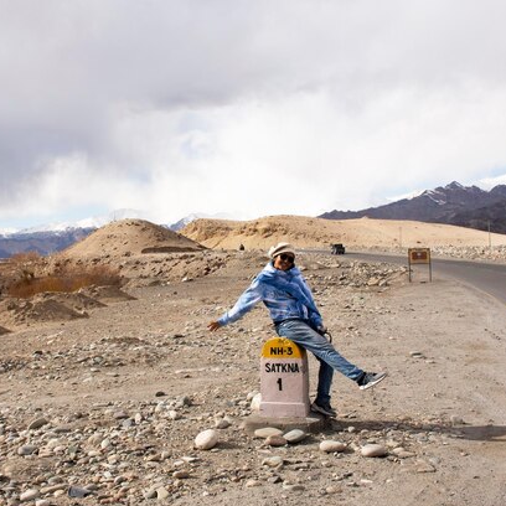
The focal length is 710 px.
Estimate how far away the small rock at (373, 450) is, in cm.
598.4
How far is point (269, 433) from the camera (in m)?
6.531
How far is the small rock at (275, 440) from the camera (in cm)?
634.8
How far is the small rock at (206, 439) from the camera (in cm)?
642.8
